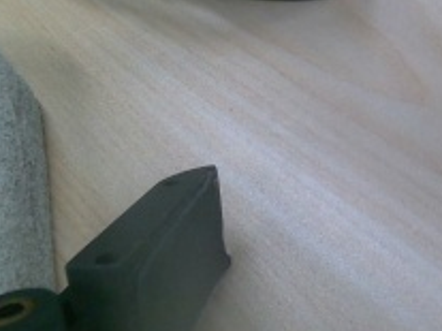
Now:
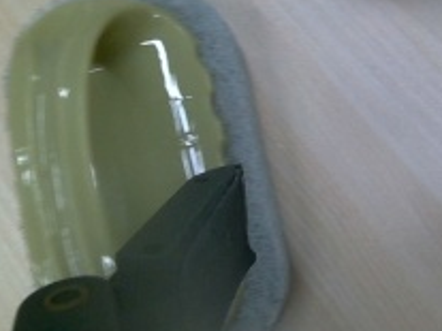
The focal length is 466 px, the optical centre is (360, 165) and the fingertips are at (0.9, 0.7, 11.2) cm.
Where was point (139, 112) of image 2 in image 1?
out of view
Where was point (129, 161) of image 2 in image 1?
out of view
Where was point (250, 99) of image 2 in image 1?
[32, 156]
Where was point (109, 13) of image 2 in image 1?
out of view
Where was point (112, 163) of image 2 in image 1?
out of view
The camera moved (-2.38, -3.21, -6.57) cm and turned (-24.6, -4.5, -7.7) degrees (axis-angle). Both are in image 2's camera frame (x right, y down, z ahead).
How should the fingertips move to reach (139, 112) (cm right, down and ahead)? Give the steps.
Same point in image 1: out of view, so can't triangulate
Estimated depth ≈ 14.1 cm
Right of the camera = (x - centre x) · depth / focal length = (139 - 360) · 14.1 / 466 = -6.7 cm
Down from the camera = (y - centre y) · depth / focal length = (112 - 165) · 14.1 / 466 = -1.6 cm
Offset = (right, down, depth) - fingertips = (-6.7, -1.6, 14.1) - (0.9, 0.7, 11.2) = (-7.6, -2.3, 2.9) cm
Is that point where the fingertips would close? no
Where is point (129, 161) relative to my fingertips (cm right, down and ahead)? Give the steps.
Same point in image 1: out of view, so can't triangulate
Estimated depth ≈ 13.2 cm
Right of the camera = (x - centre x) · depth / focal length = (129 - 360) · 13.2 / 466 = -6.5 cm
Down from the camera = (y - centre y) · depth / focal length = (161 - 165) · 13.2 / 466 = -0.1 cm
Offset = (right, down, depth) - fingertips = (-6.5, -0.1, 13.2) - (0.9, 0.7, 11.2) = (-7.4, -0.8, 2.0) cm
Is that point where the fingertips would close? no
